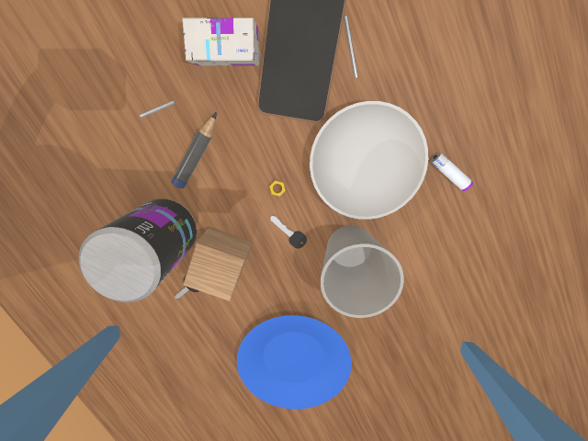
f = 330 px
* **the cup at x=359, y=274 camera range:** 38.0 centimetres
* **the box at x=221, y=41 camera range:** 29.7 centimetres
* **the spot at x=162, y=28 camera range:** 32.7 centimetres
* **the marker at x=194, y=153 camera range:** 34.9 centimetres
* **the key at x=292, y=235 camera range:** 38.8 centimetres
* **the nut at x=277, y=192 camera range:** 37.0 centimetres
